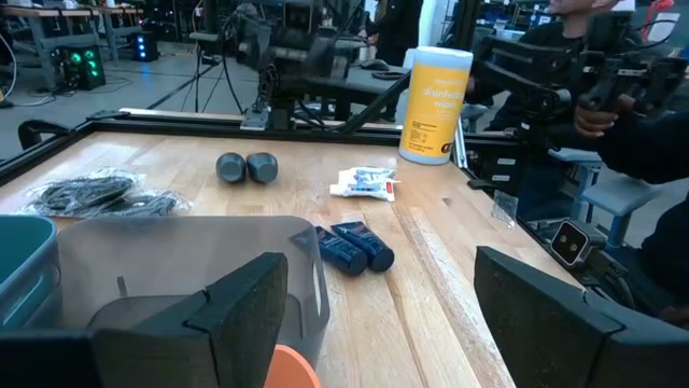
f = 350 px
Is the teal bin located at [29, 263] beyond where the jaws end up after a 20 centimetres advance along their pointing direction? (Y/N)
N
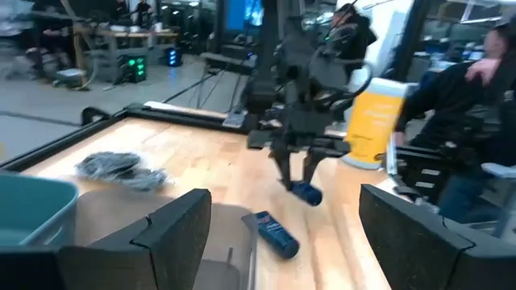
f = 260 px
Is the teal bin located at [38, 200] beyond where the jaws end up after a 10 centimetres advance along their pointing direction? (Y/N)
Y
